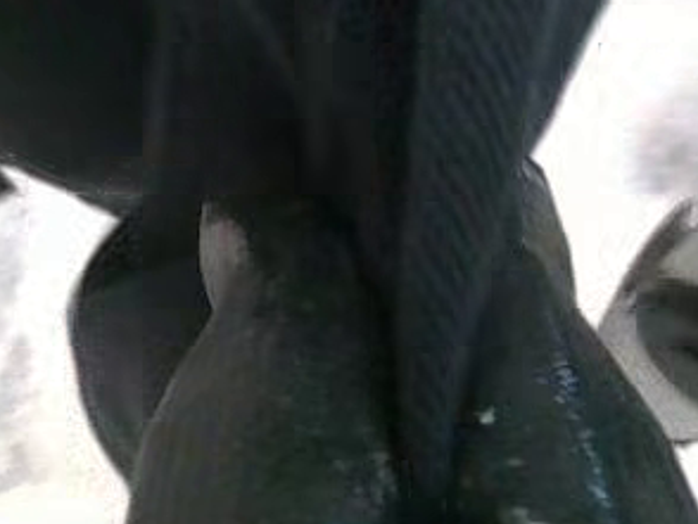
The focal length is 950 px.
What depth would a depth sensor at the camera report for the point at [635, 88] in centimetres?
83.9
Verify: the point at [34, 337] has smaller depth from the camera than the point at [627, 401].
No.
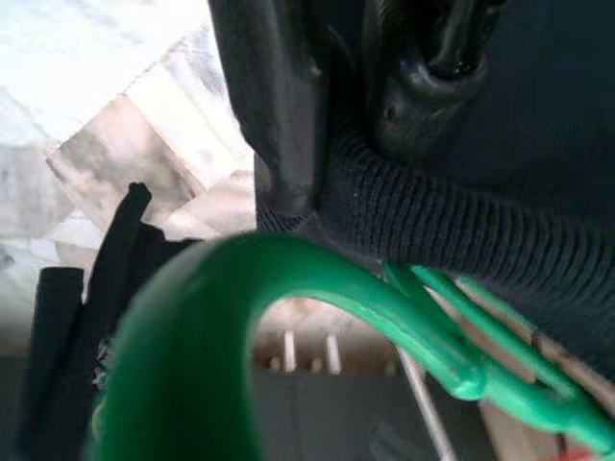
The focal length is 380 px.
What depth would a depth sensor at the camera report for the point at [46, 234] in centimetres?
105.0
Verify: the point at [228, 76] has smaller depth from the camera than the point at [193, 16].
Yes.
